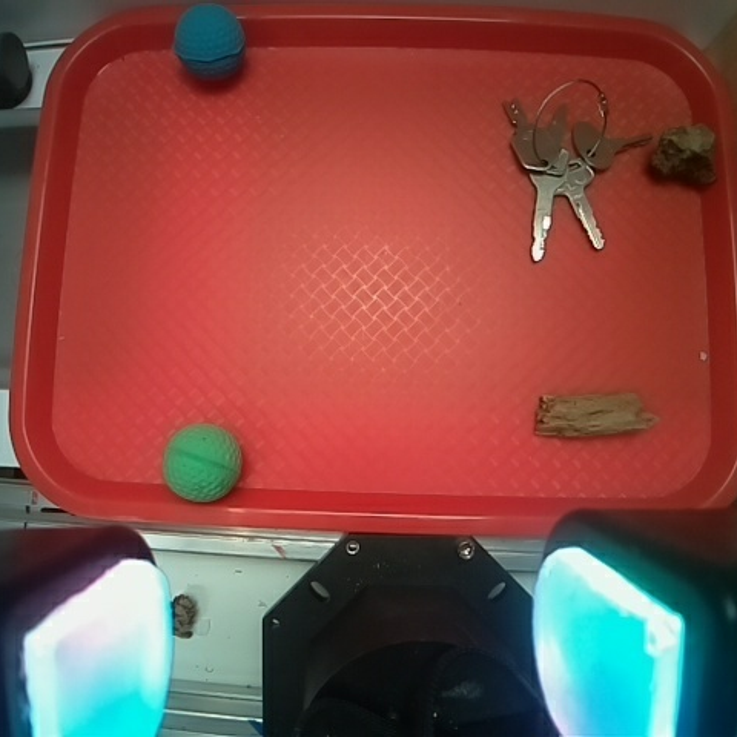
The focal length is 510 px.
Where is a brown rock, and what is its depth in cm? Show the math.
Location: (684, 154)
Opposite edges: (652, 154), (714, 156)
Span in the image = √((714 − 652)² + (156 − 154)²) = 62 px
True span ≈ 3.4 cm
Depth = focal length × true span / span in the image = 510 × 3.4 / 62 = 28.0 cm
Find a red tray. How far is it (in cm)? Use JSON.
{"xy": [329, 505], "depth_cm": 27.4}
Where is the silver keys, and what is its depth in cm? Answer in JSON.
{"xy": [562, 163], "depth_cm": 29.1}
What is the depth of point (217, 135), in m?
0.305
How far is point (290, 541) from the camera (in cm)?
28.2
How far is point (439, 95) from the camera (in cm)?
30.2
